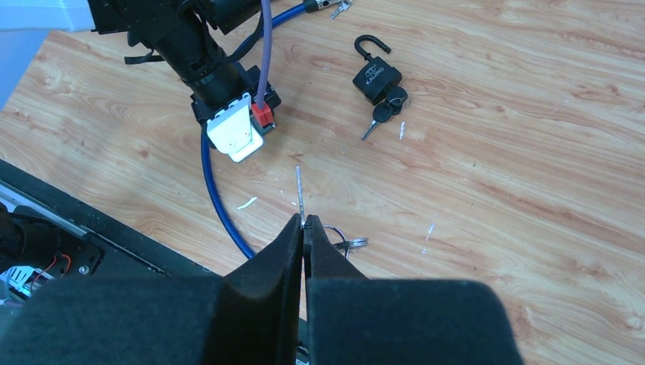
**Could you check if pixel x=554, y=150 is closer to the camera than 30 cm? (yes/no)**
no

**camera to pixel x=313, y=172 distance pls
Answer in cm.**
47.9

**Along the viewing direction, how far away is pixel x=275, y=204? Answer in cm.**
47.9

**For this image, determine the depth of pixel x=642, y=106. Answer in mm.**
416

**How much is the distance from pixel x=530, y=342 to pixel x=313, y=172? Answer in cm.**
34.2

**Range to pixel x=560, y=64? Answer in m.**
0.448

